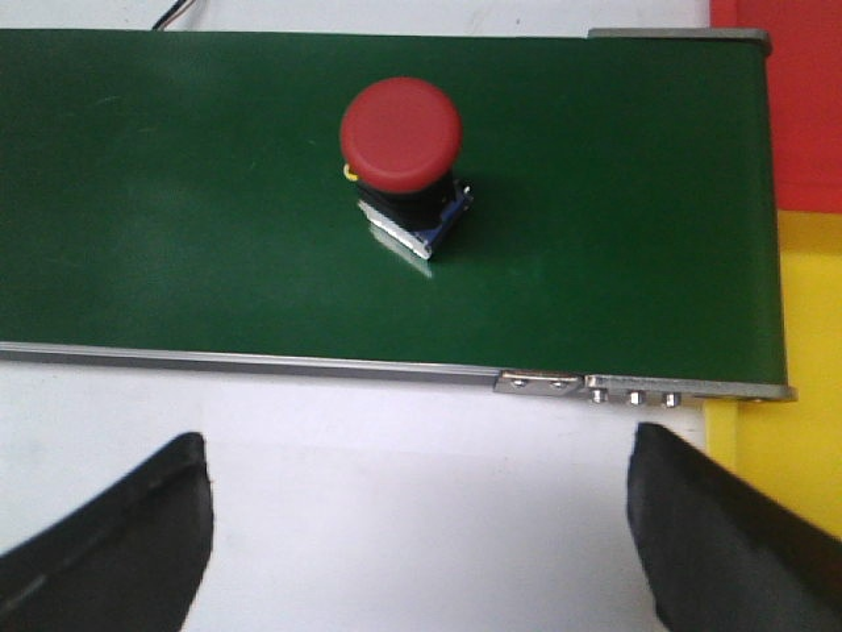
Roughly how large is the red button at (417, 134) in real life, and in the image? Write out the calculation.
Actual span ≈ 3.8 cm
Endpoints: (341, 134), (461, 134)
Span in the image = 461 - 341 = 120 px
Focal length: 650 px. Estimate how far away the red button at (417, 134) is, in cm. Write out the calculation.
Depth = focal length * actual span / span in the image = 650 * 3.8 / 120 = 20.6 cm
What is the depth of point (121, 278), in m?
0.275
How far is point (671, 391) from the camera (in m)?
0.254
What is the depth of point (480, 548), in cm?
30.5
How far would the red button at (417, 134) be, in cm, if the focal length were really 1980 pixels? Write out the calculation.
Depth = focal length * actual span / span in the image = 1980 * 3.8 / 120 = 62.7 cm
